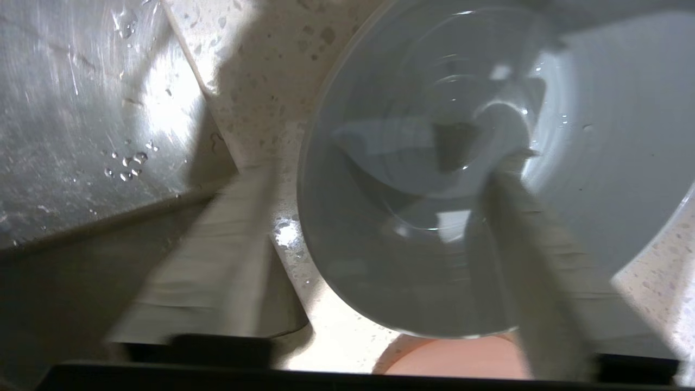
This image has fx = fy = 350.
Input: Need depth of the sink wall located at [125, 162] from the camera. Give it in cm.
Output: 34.1 cm
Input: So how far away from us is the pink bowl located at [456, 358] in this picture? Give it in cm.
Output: 20.1 cm
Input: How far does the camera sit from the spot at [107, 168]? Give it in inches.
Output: 13.5 in
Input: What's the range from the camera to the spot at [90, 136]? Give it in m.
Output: 0.327 m
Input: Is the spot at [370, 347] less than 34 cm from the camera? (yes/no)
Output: yes
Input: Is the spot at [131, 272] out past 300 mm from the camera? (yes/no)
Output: yes
